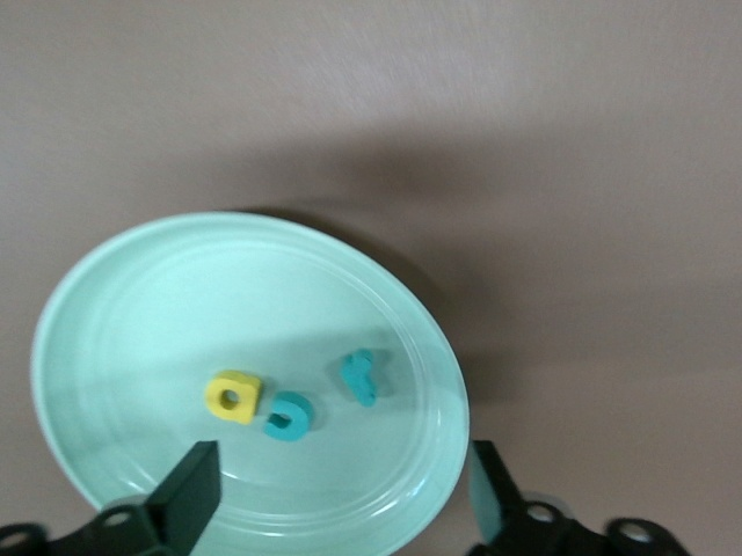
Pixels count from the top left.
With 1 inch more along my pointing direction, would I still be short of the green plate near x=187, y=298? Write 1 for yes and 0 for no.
1
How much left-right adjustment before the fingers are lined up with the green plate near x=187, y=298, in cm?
Left by 7.6 centimeters.
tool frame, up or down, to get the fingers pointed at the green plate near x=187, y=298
Up.
